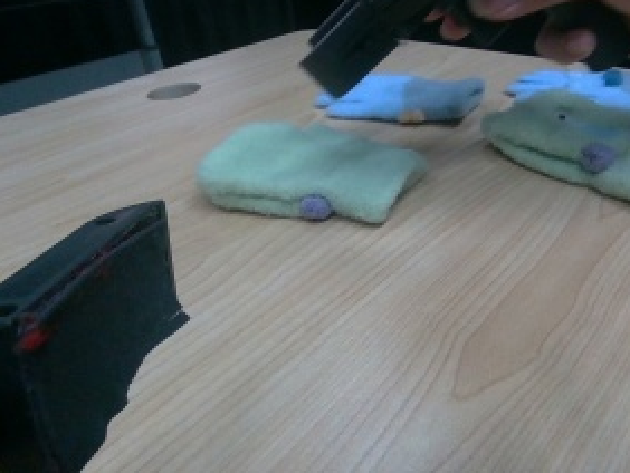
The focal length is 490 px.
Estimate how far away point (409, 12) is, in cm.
19.6
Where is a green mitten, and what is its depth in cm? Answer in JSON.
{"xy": [313, 172], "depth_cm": 25.4}
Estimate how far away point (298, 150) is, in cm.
27.4
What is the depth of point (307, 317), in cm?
18.8
